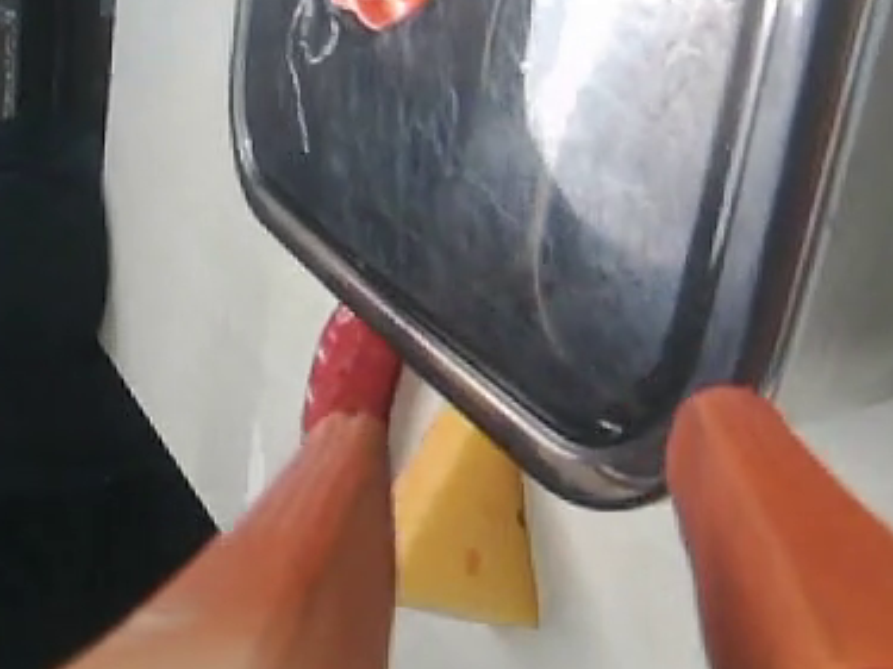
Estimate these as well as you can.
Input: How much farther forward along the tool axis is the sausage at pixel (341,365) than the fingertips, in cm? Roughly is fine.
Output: Close to 26 centimeters.
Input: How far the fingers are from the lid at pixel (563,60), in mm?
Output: I'd put it at 92 millimeters.
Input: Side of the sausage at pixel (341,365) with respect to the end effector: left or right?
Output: Easy: left.
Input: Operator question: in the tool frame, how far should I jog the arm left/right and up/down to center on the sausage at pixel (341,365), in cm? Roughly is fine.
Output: Go 7 centimeters left and 13 centimeters down.
